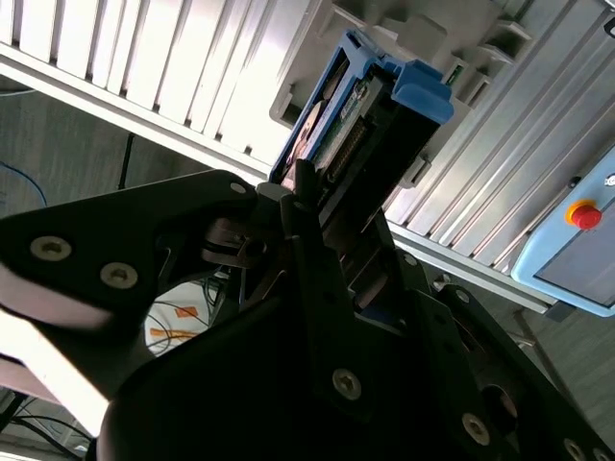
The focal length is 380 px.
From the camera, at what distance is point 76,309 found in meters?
0.066

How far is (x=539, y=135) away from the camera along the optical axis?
46.4 cm

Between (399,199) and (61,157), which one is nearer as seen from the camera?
(399,199)

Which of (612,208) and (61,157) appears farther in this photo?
(61,157)

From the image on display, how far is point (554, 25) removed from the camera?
40.0cm

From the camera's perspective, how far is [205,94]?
44.5cm

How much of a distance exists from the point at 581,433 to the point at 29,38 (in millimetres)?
555

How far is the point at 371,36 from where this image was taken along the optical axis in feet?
1.316

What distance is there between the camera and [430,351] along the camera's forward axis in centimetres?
8.5

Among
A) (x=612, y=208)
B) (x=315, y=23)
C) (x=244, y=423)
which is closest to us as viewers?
(x=244, y=423)

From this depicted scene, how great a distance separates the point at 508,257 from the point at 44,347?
601 mm

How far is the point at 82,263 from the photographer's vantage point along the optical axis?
0.070m

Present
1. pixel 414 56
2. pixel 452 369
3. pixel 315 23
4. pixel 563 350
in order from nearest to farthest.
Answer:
1. pixel 452 369
2. pixel 414 56
3. pixel 315 23
4. pixel 563 350

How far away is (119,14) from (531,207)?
1.828 feet

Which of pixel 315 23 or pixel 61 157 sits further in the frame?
pixel 61 157

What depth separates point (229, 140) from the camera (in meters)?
0.474

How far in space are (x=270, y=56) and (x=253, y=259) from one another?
364 mm

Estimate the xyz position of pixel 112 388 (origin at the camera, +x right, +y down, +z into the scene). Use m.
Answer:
(-0.033, 0.027, 0.064)

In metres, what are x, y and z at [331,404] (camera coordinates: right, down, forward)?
(0.004, 0.030, 0.065)

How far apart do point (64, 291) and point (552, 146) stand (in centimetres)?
54.6

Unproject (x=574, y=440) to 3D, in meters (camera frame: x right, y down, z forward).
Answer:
(0.060, 0.048, 0.085)

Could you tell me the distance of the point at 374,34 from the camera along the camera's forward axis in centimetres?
40.0

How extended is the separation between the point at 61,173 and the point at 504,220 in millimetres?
1498
